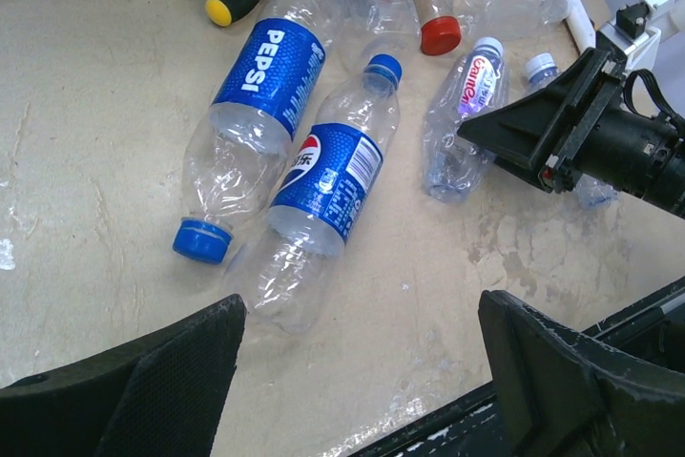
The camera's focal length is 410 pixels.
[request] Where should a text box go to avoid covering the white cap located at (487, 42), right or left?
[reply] Left
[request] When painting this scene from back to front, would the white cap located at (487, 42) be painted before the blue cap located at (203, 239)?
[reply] Yes
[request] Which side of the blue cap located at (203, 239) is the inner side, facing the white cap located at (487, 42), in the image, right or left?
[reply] Right
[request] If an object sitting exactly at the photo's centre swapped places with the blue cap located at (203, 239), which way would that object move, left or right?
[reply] Left
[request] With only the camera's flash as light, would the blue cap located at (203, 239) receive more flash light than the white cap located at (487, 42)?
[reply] Yes
